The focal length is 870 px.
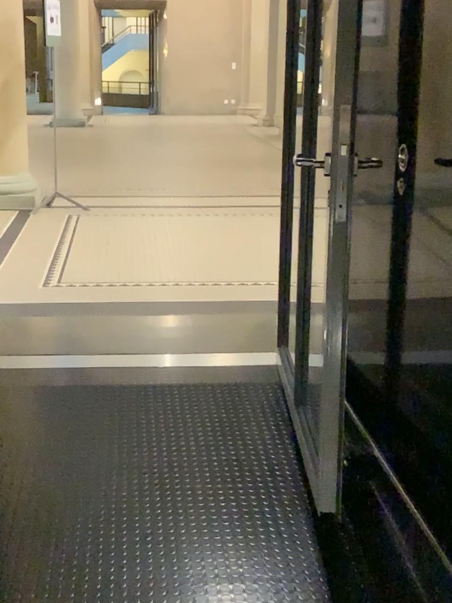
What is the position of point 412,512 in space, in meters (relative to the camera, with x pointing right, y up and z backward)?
(0.52, -0.59, -2.56)

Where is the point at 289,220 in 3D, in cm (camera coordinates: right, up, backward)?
(23, 29, -313)

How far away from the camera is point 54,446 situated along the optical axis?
318cm

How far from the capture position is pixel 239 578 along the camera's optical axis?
8.18 feet

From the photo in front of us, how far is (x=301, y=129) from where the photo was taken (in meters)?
3.01

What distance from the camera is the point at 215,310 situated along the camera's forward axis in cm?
464

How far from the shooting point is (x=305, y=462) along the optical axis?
288 cm

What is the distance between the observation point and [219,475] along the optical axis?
9.91ft

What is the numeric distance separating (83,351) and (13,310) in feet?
2.33

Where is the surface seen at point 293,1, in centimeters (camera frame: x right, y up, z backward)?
(23, 101, -290)

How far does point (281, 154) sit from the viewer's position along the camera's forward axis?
308cm

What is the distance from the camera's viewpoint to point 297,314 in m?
3.24

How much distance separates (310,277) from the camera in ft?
10.3
